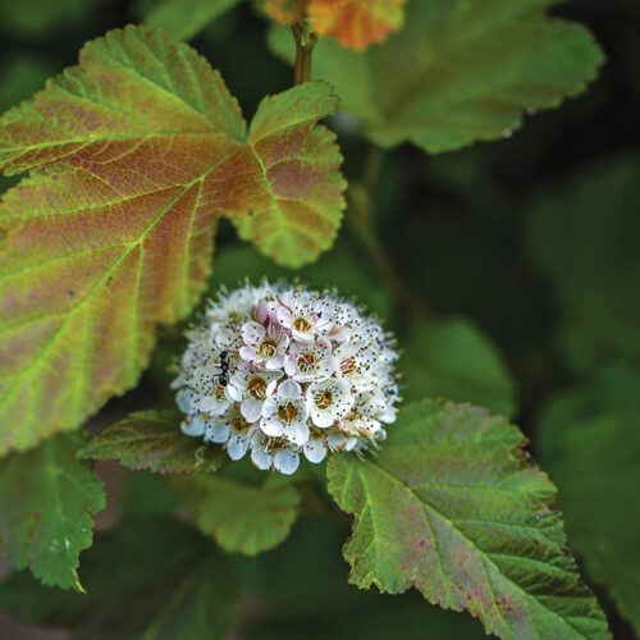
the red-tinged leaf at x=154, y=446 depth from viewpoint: 23.6 centimetres
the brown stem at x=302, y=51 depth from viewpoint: 23.2 centimetres
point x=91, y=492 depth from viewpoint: 24.0 centimetres
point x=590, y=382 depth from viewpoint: 33.9 centimetres
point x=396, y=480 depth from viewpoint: 23.9 centimetres
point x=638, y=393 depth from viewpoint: 33.4 centimetres
